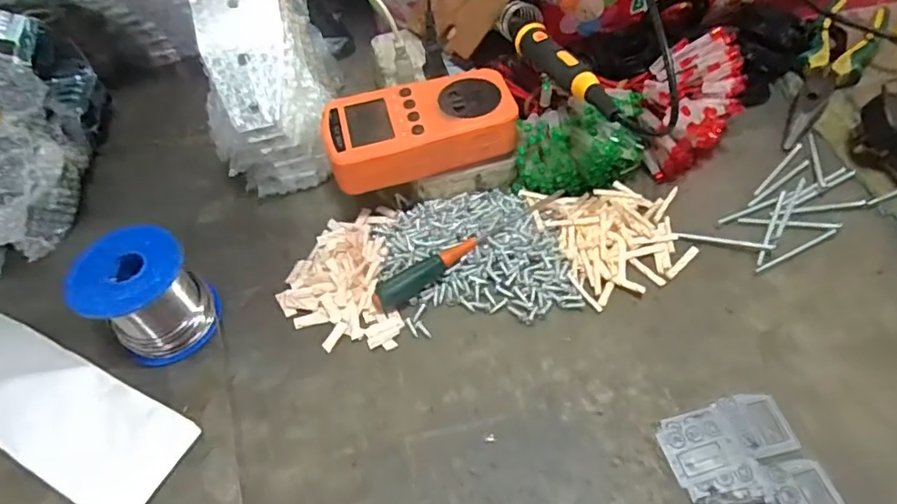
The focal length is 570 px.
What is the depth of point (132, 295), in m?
0.319
